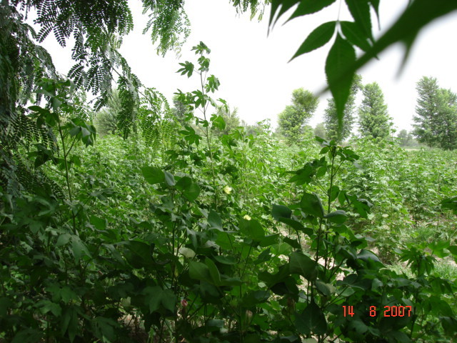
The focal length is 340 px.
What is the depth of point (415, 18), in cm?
18.0
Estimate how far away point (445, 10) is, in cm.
17.4
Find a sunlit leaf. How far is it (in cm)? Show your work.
Location: (316, 38)
Edge pixels: (290, 60), (335, 23)
Apparent size = √((335 - 290)² + (60 - 23)²) = 58 px
Actual size ≈ 5.5 cm
Distance = focal length · actual size / apparent size = 340 · 5.5 / 58 = 32.2 cm
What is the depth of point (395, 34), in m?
0.185
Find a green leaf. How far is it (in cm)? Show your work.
Location: (340, 73)
Edge pixels: (339, 126), (340, 36)
Apparent size = √((340 - 339)² + (126 - 36)²) = 90 px
Actual size ≈ 6.9 cm
Distance = focal length · actual size / apparent size = 340 · 6.9 / 90 = 26.1 cm
